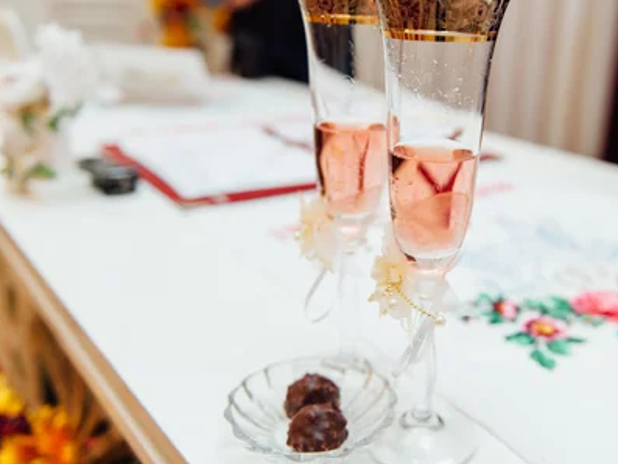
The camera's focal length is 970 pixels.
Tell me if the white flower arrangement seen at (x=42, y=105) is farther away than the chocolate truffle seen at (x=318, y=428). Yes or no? yes
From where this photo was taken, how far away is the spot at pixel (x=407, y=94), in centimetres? about 57.1 centimetres
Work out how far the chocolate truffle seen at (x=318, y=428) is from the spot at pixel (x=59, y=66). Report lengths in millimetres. about 554 millimetres
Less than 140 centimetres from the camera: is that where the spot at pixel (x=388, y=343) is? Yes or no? yes
